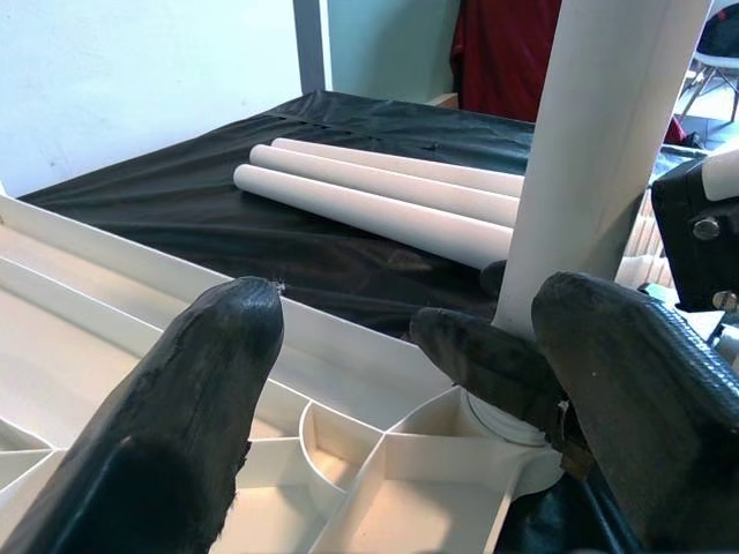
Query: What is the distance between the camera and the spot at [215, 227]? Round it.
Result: About 0.37 metres from the camera.
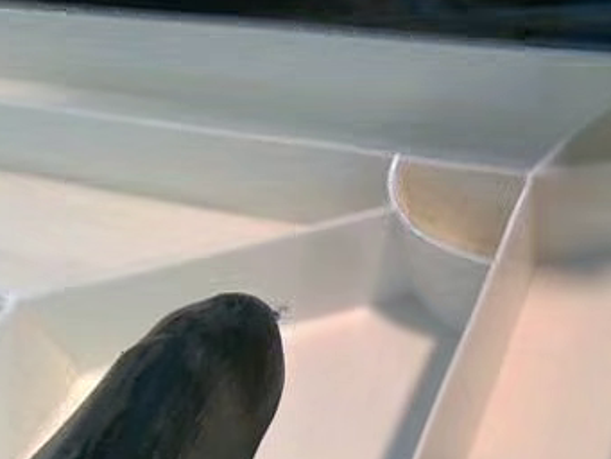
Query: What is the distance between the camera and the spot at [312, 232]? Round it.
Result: About 0.19 metres from the camera.
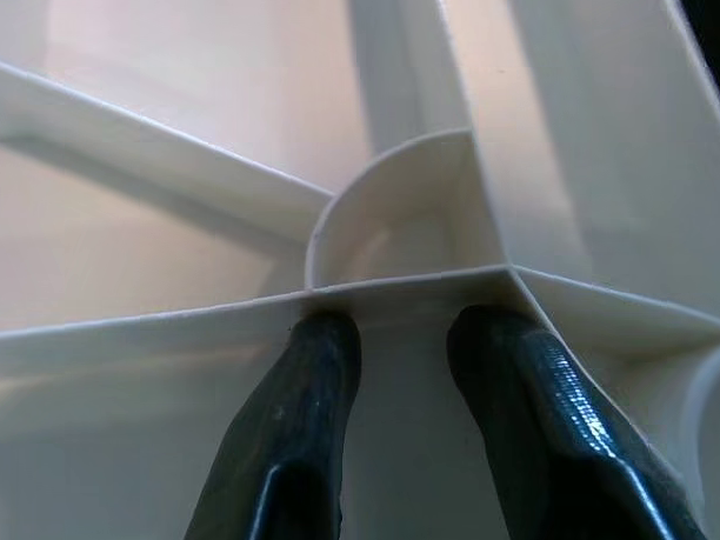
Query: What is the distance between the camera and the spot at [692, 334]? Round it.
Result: About 0.09 metres from the camera.
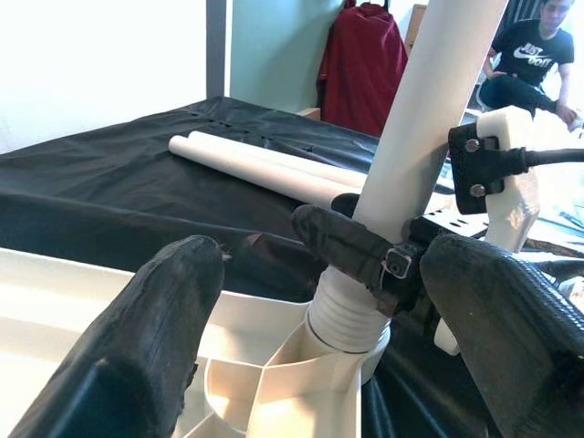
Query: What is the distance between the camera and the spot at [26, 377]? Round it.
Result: About 0.18 metres from the camera.
